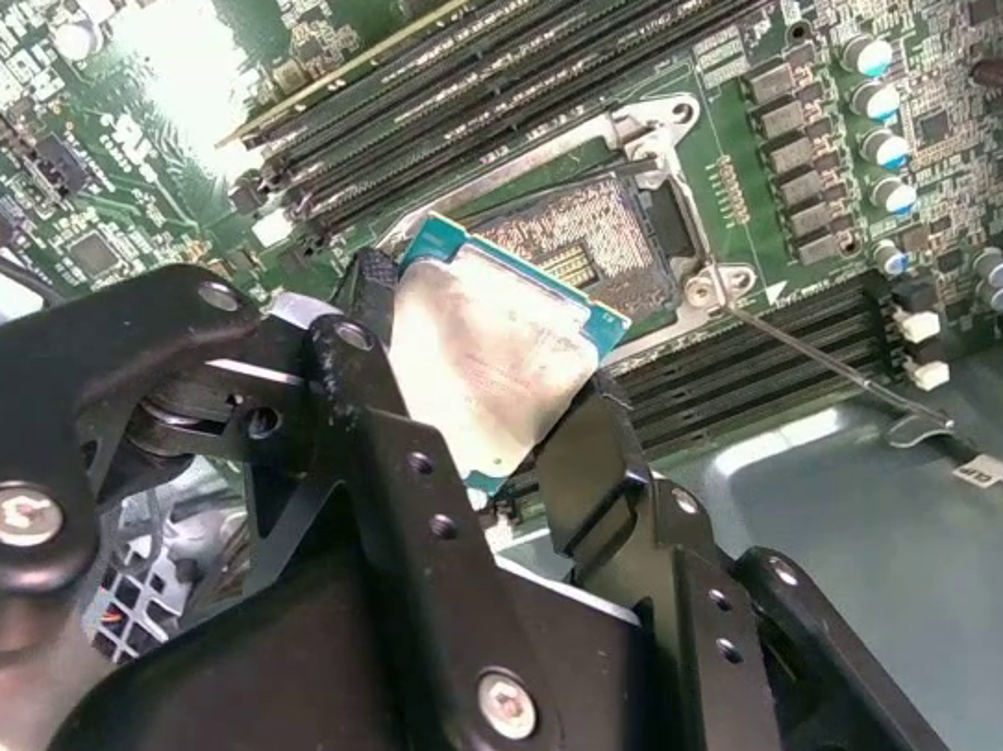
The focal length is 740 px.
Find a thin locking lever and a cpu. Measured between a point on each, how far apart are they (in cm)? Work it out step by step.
Thin locking lever: at (866, 381), depth ≈ 23.7 cm
Cpu: at (495, 365), depth ≈ 14.3 cm
Offset in the image plane ≈ 12.9 cm
Depth offset = 23.7 − 14.3 = 9.4 cm
Total distance = √(offset in the image plane² + depth offset²) = √(12.9² + 9.4²) = 16.0 cm
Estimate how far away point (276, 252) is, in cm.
21.9
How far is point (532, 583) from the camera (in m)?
0.088
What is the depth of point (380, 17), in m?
0.182
